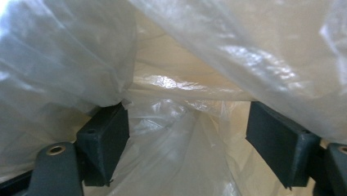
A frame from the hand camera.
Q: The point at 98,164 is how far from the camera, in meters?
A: 0.064 meters.
